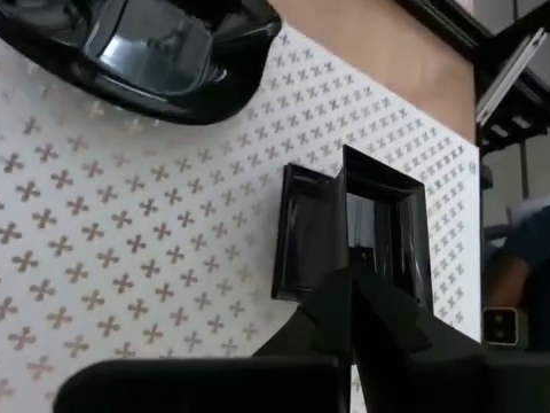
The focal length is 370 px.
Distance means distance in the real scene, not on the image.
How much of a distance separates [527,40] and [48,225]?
67.0cm

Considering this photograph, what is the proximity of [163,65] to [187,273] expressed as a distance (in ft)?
0.281

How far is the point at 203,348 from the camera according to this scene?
0.153m

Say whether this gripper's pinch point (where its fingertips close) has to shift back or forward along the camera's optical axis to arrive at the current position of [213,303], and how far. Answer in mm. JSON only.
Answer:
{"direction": "forward", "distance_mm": 52}

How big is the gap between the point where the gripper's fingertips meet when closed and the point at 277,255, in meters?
0.071

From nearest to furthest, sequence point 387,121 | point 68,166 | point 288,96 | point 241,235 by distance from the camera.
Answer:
1. point 68,166
2. point 241,235
3. point 288,96
4. point 387,121

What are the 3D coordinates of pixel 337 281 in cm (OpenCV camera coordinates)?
(1.5, 1.8, 9.0)

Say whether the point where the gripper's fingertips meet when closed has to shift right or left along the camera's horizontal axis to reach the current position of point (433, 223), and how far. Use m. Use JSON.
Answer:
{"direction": "right", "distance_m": 0.084}

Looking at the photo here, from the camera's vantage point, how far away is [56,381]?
0.128 metres

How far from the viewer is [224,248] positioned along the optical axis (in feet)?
0.552

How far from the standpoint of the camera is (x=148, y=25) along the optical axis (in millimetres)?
158

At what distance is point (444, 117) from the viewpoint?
0.521 meters

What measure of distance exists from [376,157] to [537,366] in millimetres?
202

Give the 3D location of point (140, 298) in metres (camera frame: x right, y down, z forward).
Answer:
(-0.051, 0.035, 0.147)

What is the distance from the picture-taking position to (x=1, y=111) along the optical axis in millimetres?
142

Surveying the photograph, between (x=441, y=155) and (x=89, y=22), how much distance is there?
8.70 inches

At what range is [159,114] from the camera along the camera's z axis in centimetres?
14.4

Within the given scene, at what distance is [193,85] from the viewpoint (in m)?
0.160

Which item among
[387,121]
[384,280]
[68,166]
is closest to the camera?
[384,280]

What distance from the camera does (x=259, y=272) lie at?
17.3 centimetres

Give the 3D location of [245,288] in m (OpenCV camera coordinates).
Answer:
(-0.013, 0.037, 0.168)

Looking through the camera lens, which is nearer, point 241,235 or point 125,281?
point 125,281

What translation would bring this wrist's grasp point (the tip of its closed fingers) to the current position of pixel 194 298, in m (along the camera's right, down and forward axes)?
(-0.053, 0.018, 0.048)

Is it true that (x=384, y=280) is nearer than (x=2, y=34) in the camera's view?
Yes

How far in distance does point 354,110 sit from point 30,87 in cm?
16.3

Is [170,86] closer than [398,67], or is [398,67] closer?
[170,86]

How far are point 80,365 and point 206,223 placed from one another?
6.9 centimetres
